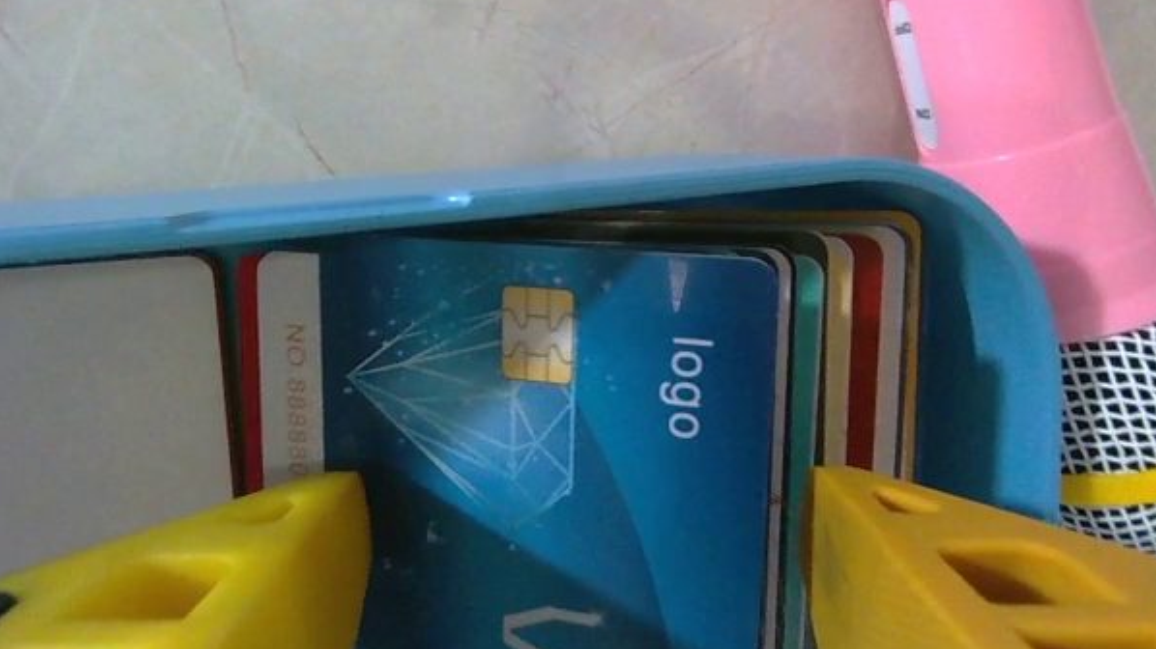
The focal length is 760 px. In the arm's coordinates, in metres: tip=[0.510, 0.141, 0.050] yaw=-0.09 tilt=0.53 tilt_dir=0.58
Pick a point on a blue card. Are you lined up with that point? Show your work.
Blue card: pixel (553, 414)
Going straight down, the gripper lands at: (585, 514)
Error right in the picture ≈ -0.004 m
Error up in the picture ≈ 0.015 m
Picture right, in the arm's axes = (cos(yaw), sin(yaw)) = (cos(-0.09), sin(-0.09)) = (0.996, -0.090)
Picture up, in the arm's axes = (-sin(yaw), cos(yaw)) = (0.090, 0.996)
Move = error right × picture right + error up × picture up = -0.004 × (0.996, -0.090) + 0.015 × (0.090, 0.996) = (-0.003, 0.015) m
New position = tip + move = (0.510, 0.141) + (-0.003, 0.015) = (0.507, 0.156) m
Distance to move = √((-0.003)² + 0.015²) = 0.015 m
Lined up (within 0.02 m)? 0.015 < 0.02, so yes
